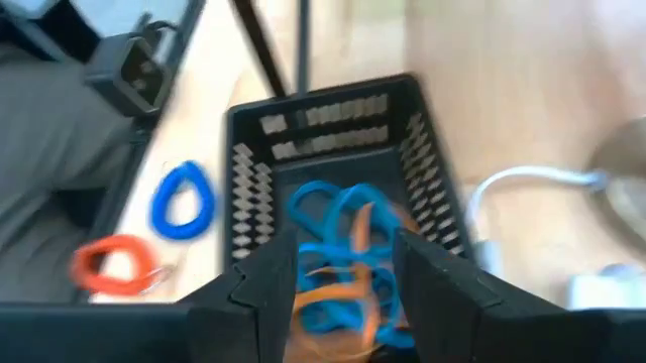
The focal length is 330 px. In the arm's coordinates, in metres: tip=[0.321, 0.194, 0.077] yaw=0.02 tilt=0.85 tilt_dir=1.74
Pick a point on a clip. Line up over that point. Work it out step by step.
Clip: pixel (355, 234)
Spot straight below the gripper: (362, 277)
Error right in the picture ≈ -0.003 m
Error up in the picture ≈ 0.023 m
Picture right, in the arm's axes = (cos(yaw), sin(yaw)) = (cos(0.02), sin(0.02)) = (1.000, 0.020)
Picture up, in the arm's axes = (-sin(yaw), cos(yaw)) = (-0.020, 1.000)
Move = error right × picture right + error up × picture up = -0.003 × (1.000, 0.020) + 0.023 × (-0.020, 1.000) = (-0.003, 0.023) m
Target = tip + move = (0.321, 0.194) + (-0.003, 0.023) = (0.318, 0.217) m
Distance to move = √((-0.003)² + 0.023²) = 0.023 m
Lined up before the move (within 0.02 m)? 0.023 ≥ 0.02, so no
